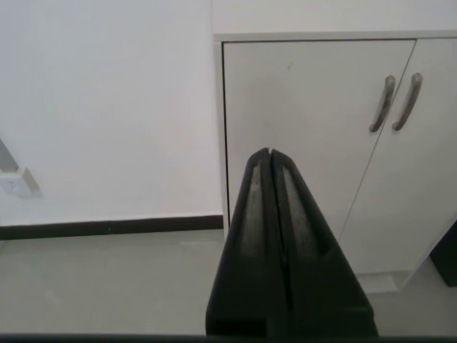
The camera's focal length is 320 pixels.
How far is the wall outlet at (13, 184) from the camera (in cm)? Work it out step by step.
True size ≈ 9.2 cm
Edges: (1, 187), (33, 180)
Apparent size = √((33 − 1)² + (187 − 180)²) = 33 px
Distance from the camera = focal length × true size ÷ apparent size = 320 × 9.2 ÷ 33 = 89.2 cm
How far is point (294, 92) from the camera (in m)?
0.443
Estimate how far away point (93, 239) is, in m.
1.100
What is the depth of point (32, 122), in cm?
79.3
